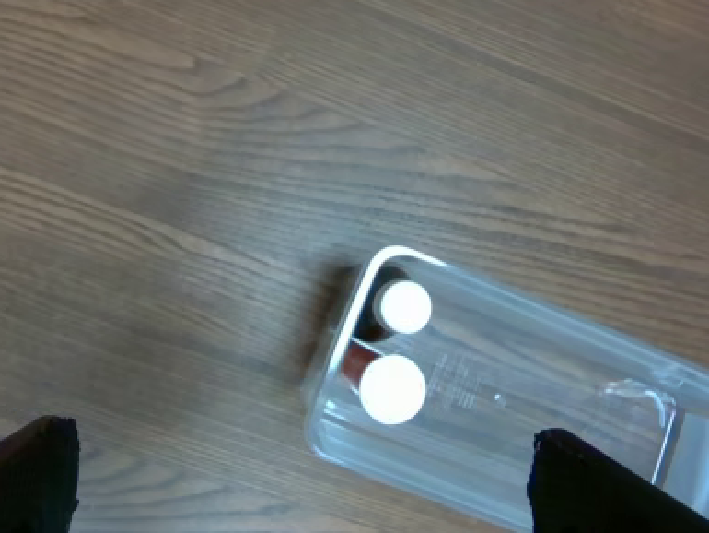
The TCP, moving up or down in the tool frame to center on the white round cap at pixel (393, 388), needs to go 0.127m down.
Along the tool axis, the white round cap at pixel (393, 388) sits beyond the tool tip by 0.167m.
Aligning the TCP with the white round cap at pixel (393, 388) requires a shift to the right.
